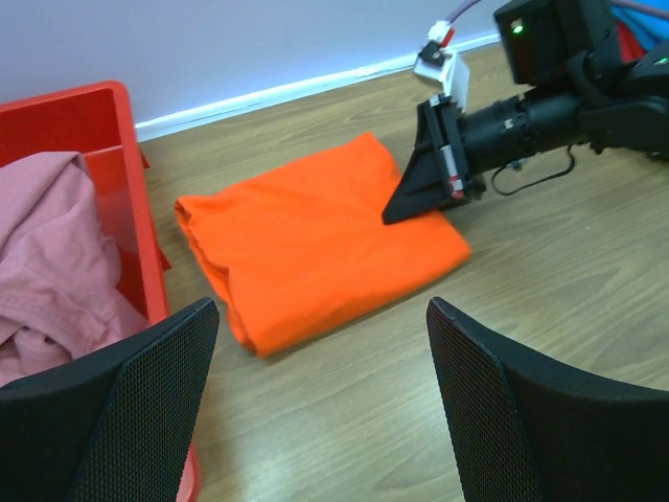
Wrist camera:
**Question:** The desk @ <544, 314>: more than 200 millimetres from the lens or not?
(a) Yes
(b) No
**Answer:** (a)

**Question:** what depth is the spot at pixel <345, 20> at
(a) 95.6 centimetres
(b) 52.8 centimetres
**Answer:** (b)

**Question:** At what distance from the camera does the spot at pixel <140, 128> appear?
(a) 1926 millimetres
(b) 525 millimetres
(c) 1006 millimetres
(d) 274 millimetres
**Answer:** (b)

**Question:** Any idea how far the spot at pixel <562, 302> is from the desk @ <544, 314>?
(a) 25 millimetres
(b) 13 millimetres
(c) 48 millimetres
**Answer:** (a)

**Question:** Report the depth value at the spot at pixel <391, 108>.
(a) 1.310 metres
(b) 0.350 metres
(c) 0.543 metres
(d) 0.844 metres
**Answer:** (c)

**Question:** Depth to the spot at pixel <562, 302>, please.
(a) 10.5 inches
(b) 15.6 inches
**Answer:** (b)

